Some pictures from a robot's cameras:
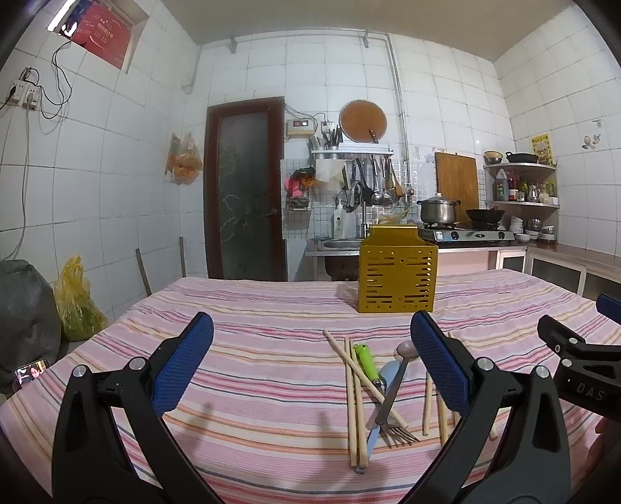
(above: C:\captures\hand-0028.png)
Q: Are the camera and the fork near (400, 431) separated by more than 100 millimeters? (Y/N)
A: Y
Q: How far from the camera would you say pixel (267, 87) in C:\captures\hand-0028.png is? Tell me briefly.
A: The camera is 1609 millimeters from pixel (267, 87) in C:\captures\hand-0028.png.
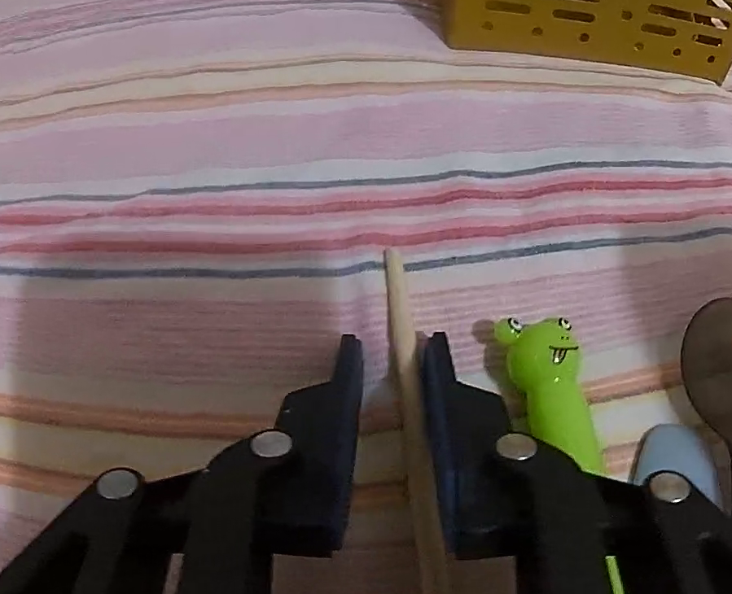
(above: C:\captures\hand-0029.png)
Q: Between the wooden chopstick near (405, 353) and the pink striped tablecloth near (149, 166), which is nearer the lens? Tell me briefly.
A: The wooden chopstick is closer.
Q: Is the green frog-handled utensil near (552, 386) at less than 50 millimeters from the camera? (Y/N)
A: N
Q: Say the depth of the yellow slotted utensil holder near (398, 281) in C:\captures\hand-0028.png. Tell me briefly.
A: That's 422 millimeters.
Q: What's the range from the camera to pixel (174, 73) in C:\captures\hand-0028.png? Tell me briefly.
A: It's 1339 millimeters away.
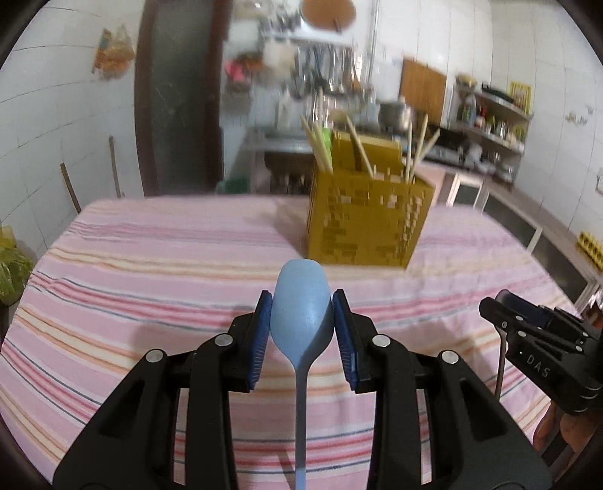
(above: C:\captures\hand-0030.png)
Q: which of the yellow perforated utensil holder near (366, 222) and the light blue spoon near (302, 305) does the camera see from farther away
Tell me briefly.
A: The yellow perforated utensil holder is farther.
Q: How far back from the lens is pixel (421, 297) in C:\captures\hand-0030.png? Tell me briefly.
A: I'd estimate 264 millimeters.
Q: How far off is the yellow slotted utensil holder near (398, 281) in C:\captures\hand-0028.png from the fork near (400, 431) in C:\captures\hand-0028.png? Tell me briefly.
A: approx 297 millimeters
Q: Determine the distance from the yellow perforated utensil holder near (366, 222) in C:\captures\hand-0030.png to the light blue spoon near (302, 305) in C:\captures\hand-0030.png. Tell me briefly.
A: approx 193 millimeters
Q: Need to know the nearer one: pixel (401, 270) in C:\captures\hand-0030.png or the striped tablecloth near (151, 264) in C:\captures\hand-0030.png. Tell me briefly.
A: The striped tablecloth near (151, 264) in C:\captures\hand-0030.png is in front.
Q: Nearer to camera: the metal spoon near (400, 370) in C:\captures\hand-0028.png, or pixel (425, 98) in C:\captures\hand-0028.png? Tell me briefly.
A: The metal spoon near (400, 370) in C:\captures\hand-0028.png is closer.
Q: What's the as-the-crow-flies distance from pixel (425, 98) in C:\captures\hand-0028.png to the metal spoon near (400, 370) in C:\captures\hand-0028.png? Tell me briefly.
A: 2136 millimeters
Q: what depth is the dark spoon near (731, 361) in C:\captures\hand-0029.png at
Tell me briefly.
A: 117 millimeters or so.
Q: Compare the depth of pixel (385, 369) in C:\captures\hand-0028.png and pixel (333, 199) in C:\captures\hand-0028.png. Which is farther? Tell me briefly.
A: pixel (333, 199) in C:\captures\hand-0028.png
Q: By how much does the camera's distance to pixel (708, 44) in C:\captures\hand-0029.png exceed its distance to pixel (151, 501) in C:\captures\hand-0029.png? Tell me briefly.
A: 104 millimeters farther.
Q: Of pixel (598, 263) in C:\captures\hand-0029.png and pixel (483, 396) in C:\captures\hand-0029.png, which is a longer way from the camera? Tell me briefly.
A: It's pixel (598, 263) in C:\captures\hand-0029.png.
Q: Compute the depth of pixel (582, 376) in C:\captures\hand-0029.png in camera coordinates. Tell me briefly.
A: 122 millimeters, roughly.
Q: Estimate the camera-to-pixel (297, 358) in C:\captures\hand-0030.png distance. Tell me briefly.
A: About 95 millimeters.
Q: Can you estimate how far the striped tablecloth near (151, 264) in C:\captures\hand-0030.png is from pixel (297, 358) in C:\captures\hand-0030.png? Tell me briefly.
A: Around 258 millimeters.
